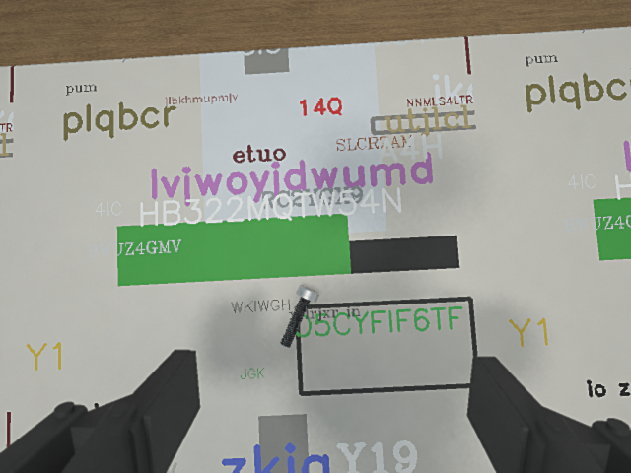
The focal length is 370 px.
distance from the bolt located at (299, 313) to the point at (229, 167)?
11.5 cm.
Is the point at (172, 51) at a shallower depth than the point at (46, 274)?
No.
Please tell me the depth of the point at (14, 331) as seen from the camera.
25.8 cm.
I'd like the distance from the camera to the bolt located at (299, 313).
24.4 cm.
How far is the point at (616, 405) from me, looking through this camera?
24.6 cm.
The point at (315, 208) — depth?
26.0 cm.
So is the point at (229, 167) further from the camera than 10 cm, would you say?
Yes.
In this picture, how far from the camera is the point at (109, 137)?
26.7 cm.
